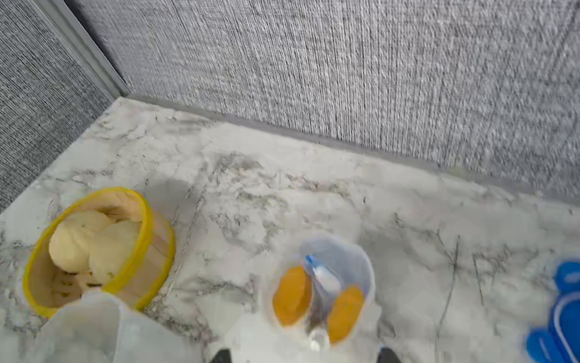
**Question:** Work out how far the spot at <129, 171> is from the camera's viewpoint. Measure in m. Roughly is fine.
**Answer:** Approximately 0.58 metres.

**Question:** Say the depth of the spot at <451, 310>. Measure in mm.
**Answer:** Approximately 310 millimetres.

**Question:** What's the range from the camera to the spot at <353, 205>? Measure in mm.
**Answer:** Approximately 411 millimetres.

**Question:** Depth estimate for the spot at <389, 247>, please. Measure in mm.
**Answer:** Approximately 366 millimetres.

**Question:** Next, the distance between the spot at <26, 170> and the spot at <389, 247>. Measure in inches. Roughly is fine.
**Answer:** Approximately 29 inches.

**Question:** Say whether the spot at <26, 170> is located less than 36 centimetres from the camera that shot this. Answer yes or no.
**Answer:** No.

